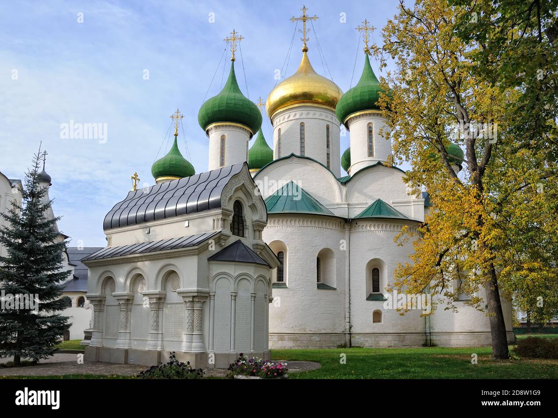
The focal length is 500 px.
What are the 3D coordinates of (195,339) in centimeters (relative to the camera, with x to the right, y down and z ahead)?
(-202, 316, 1196)

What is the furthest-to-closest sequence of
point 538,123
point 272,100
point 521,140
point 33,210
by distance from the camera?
point 272,100, point 33,210, point 521,140, point 538,123

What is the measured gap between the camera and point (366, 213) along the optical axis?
2259 cm

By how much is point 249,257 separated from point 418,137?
20.6 feet

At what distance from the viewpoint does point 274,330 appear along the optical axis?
2066 cm

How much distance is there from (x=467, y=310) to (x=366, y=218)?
6186mm

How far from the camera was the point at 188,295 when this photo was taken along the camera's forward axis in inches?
475

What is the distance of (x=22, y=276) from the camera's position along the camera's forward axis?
14.1 metres

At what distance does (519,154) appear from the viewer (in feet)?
44.1

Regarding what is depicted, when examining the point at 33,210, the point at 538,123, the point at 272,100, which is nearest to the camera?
the point at 538,123

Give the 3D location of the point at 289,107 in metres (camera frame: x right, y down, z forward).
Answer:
(0.55, -5.61, 27.34)

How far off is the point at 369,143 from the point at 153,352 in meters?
16.8

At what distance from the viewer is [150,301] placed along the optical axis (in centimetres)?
1295

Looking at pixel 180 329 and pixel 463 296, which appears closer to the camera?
pixel 180 329

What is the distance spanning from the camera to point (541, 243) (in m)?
15.4

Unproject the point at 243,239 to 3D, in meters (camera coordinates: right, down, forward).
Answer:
(-1.01, 0.87, 13.91)

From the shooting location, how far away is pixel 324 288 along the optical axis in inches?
844

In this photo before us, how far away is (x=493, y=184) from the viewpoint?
14.8m

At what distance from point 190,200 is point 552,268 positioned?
33.2 feet

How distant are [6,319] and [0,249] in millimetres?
7699

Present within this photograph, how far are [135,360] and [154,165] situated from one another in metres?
20.7

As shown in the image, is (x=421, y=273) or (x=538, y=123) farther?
(x=421, y=273)

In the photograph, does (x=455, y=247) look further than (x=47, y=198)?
No
